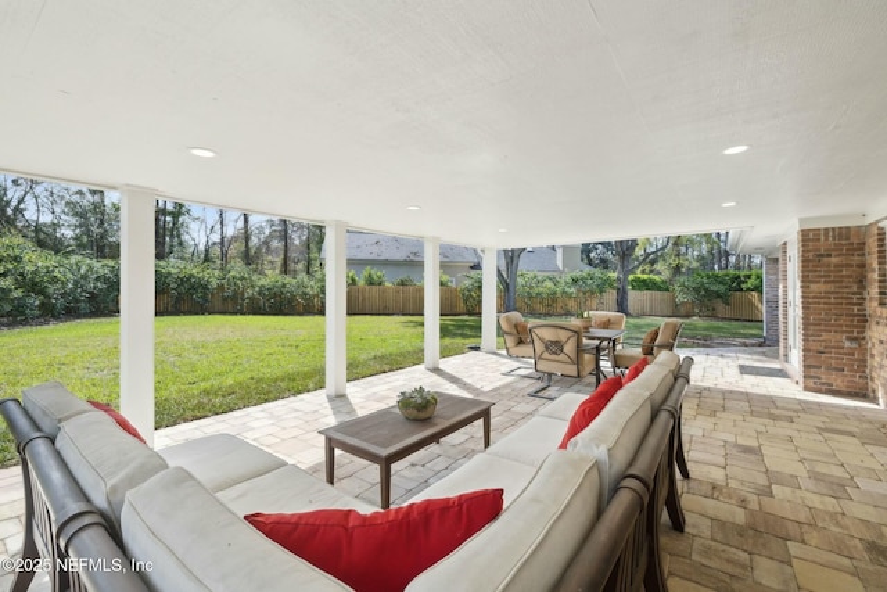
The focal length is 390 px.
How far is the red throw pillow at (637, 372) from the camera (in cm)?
274.8
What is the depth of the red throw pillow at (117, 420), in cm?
182.9
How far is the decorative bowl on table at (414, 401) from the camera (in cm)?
280.9
